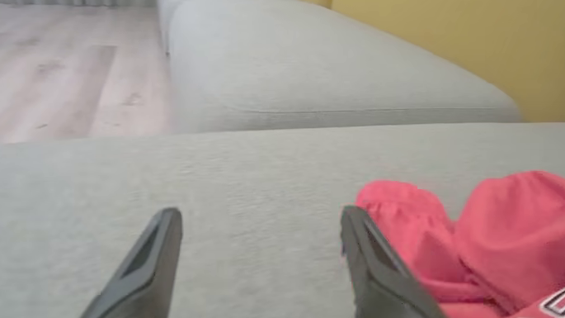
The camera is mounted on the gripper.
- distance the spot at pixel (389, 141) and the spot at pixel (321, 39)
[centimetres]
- Around 50.7 centimeters
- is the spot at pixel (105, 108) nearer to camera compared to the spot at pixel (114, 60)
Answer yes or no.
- Yes
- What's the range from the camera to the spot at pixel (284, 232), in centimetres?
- Around 24.2 centimeters
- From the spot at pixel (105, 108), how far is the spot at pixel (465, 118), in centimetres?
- Around 116.2 centimeters
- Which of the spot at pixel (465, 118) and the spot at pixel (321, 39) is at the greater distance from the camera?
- The spot at pixel (321, 39)
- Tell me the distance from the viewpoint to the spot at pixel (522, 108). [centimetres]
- Around 75.8 centimeters
